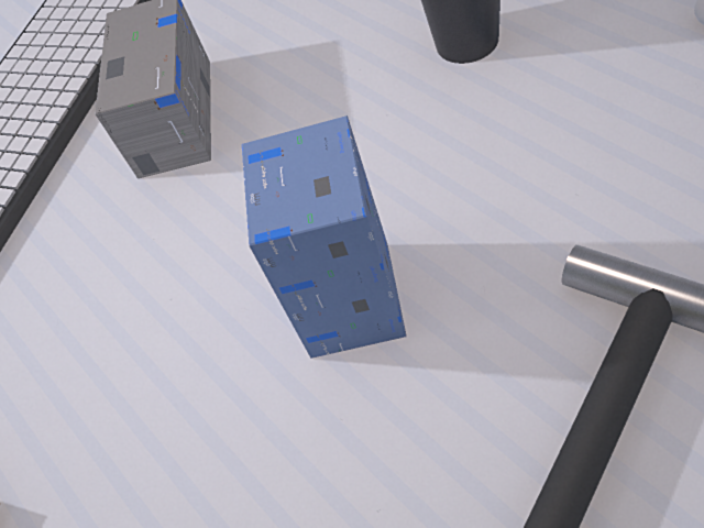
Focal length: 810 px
When the hammer at x=628, y=365 and the box at x=155, y=88 are compared by distance to the camera, the closer is the hammer.
Judging by eye, the point at x=198, y=460 is 0.509 m from the camera.
In this image, the depth of the point at x=119, y=98 is roughly 0.609 m.
Of the point at x=416, y=305 and the point at x=363, y=244, the one sitting further away is the point at x=416, y=305.
From the viewpoint of this photo, the point at x=581, y=451 is 0.436 m away.
